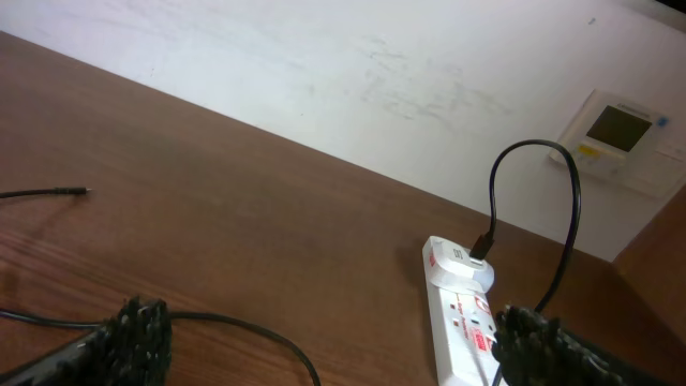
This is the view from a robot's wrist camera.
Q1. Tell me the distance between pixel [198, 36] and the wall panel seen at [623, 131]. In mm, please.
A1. 695

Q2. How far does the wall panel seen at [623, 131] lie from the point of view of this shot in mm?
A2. 546

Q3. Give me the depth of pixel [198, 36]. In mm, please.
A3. 559

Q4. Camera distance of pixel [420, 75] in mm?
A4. 550

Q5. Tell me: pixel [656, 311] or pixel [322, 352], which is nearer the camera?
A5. pixel [322, 352]

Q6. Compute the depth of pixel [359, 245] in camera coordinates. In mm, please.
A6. 430

